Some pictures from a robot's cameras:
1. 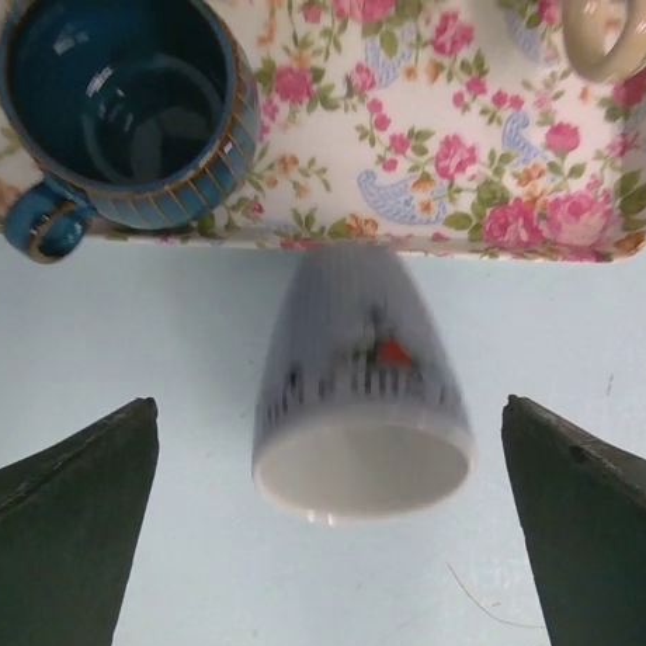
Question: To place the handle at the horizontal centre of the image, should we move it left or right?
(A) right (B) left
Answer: A

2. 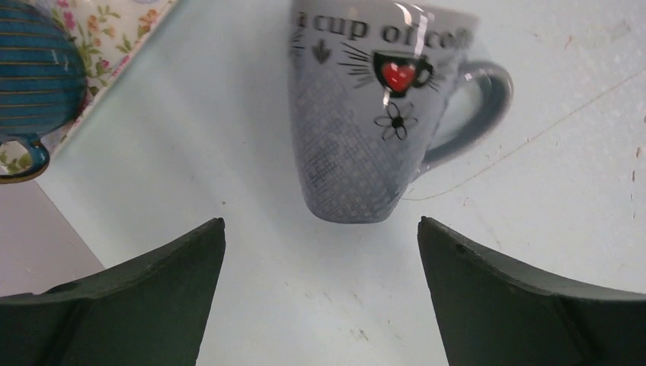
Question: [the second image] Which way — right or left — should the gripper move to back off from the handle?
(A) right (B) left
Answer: B

